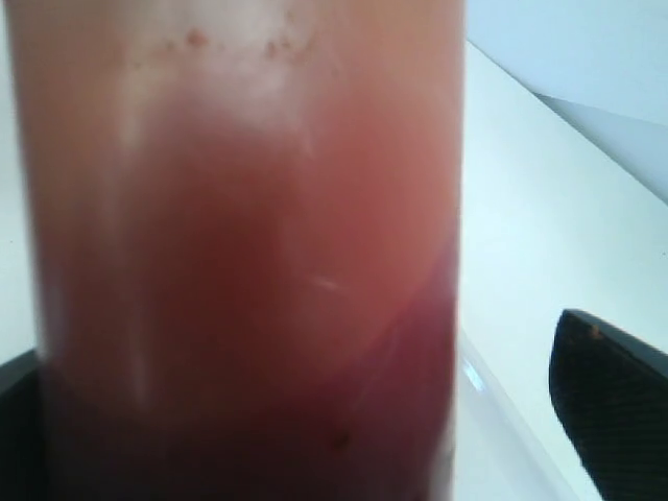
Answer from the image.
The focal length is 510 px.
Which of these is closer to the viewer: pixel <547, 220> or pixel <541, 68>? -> Pixel <547, 220>.
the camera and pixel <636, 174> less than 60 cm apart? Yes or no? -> Yes
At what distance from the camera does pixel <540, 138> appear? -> 40.0 cm from the camera.
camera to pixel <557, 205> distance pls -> Roughly 35.6 cm.
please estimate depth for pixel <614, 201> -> Roughly 35.5 cm.
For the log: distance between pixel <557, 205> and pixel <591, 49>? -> About 11.0 cm apart.
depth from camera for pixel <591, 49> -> Close to 35.8 cm.
